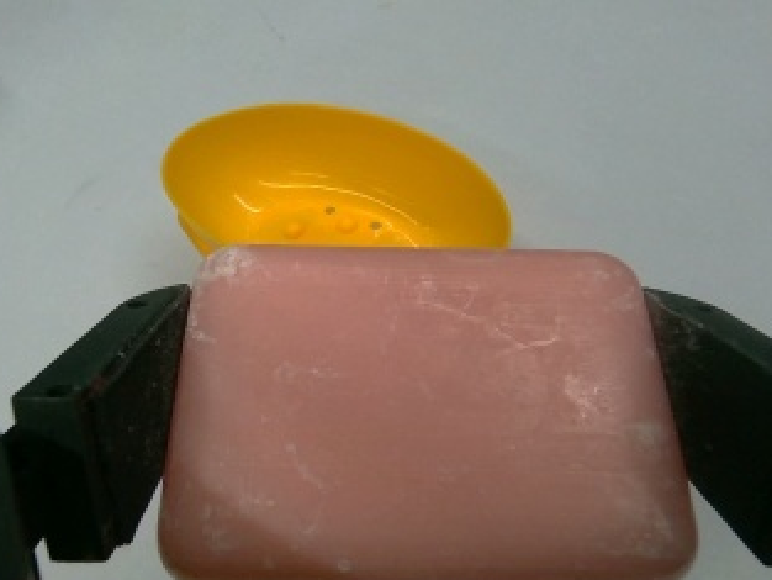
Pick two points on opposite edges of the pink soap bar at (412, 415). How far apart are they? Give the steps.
Actual size ≈ 7.2 cm
Edge pixels: (173, 415), (669, 415)
Size in pixels = 669 - 173 = 496 px
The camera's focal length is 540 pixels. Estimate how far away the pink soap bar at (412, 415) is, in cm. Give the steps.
Distance from the camera = focal length × actual size / size in pixels = 540 × 7.2 / 496 = 7.8 cm
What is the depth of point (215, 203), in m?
0.21
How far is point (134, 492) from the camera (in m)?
0.07
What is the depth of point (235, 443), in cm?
7.4
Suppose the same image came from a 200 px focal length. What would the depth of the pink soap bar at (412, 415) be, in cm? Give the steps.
Distance from the camera = focal length × actual size / size in pixels = 200 × 7.2 / 496 = 2.9 cm
